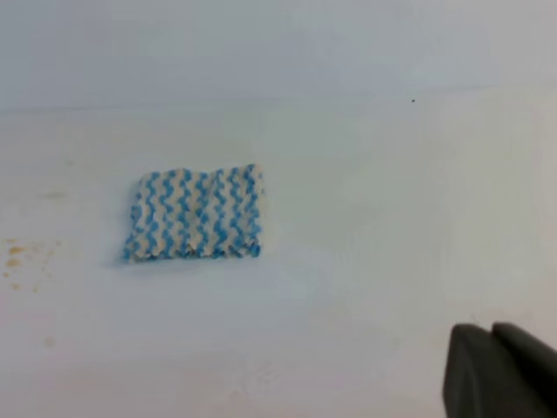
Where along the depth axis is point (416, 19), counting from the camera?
about 532 mm
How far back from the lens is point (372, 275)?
about 362 mm
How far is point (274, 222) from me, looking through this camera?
about 403 mm
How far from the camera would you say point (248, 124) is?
about 521 mm
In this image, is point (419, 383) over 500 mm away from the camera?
no
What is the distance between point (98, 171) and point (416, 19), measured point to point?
about 342 mm
